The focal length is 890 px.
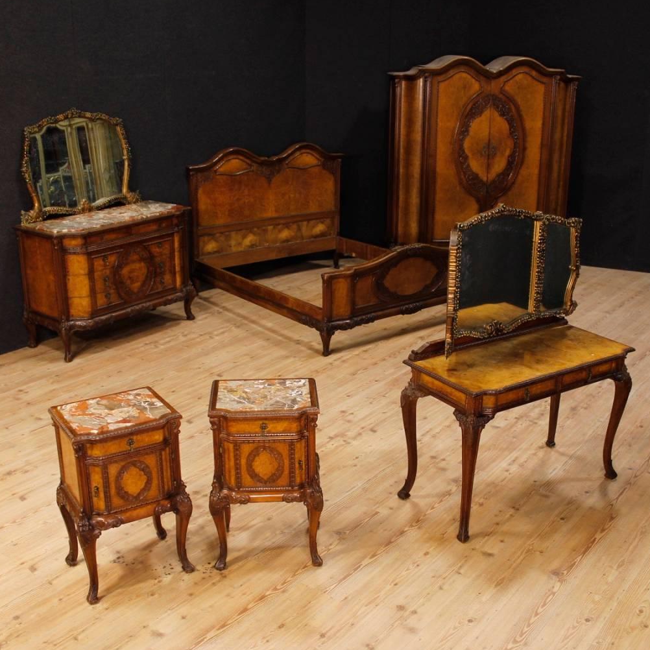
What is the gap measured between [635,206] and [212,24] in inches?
163

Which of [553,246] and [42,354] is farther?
[42,354]

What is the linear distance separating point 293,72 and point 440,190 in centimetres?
181

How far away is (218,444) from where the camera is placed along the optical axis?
137 inches

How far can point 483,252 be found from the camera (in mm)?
3936

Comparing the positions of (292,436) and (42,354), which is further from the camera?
(42,354)

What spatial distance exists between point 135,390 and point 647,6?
618cm

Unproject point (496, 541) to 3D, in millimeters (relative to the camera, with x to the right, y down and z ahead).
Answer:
(736, 928, 3809)

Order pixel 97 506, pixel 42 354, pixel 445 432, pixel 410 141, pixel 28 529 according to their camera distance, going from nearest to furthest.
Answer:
pixel 97 506 → pixel 28 529 → pixel 445 432 → pixel 42 354 → pixel 410 141

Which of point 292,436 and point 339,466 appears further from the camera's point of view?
point 339,466

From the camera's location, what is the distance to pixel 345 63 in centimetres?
809

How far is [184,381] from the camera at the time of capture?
18.2 ft

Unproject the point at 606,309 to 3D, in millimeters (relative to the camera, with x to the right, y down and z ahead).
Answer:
(2243, -126, 7065)

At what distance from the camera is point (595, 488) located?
4.26 meters

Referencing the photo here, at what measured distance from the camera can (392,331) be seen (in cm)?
651

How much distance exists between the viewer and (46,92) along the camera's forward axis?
6020 millimetres

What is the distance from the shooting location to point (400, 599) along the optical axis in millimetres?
3423

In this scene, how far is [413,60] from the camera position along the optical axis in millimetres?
8170

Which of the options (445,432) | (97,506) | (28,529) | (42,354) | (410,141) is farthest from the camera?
(410,141)

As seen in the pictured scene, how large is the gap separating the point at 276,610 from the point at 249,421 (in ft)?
2.34

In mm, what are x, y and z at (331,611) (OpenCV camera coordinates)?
(26, 1078, 3346)

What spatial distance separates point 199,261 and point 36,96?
1.82m

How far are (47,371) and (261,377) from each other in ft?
4.58
